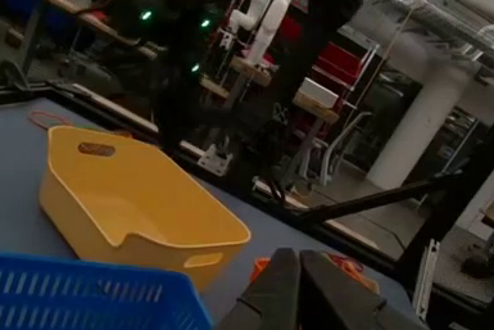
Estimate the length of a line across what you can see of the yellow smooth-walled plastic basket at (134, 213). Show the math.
Real size ≈ 20.7 cm
Opposite edges: (43, 181), (250, 238)
Size in the image = √((250 − 43)² + (238 − 181)²) = 215 px
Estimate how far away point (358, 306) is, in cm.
7.3
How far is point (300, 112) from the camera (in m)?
3.102
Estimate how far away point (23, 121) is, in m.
0.590
